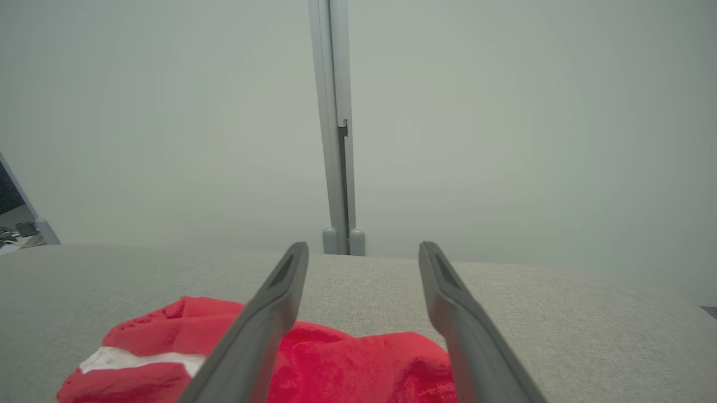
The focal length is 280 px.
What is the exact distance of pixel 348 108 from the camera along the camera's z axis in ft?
1.895

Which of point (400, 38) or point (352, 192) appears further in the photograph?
point (352, 192)

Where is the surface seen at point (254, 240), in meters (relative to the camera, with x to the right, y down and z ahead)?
(-0.293, 0.050, 0.780)

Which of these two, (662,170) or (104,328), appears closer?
(104,328)

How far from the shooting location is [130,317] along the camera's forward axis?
28.6 centimetres

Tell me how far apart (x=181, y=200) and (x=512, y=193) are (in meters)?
0.837

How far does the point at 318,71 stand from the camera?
0.555 metres

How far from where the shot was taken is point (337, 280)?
344mm

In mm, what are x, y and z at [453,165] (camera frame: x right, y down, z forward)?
(206, -124, 596)

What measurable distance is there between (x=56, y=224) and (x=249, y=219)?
27.76 inches

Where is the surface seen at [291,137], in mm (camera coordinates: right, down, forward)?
(-152, -195, 625)

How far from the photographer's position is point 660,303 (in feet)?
0.965

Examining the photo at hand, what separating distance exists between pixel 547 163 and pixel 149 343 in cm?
68.6

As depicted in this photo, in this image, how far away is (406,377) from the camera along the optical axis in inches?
5.66

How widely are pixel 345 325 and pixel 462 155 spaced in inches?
18.09

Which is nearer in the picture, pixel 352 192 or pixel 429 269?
pixel 429 269

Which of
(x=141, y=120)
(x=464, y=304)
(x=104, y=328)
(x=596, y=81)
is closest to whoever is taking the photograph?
(x=464, y=304)

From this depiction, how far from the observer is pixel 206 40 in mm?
552

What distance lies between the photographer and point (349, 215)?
70.0cm

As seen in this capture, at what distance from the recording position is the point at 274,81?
57.4 cm

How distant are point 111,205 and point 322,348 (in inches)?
37.24

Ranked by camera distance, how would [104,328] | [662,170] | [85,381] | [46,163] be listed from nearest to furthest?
[85,381] → [104,328] → [662,170] → [46,163]

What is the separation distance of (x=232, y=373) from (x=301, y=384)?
13.0 cm
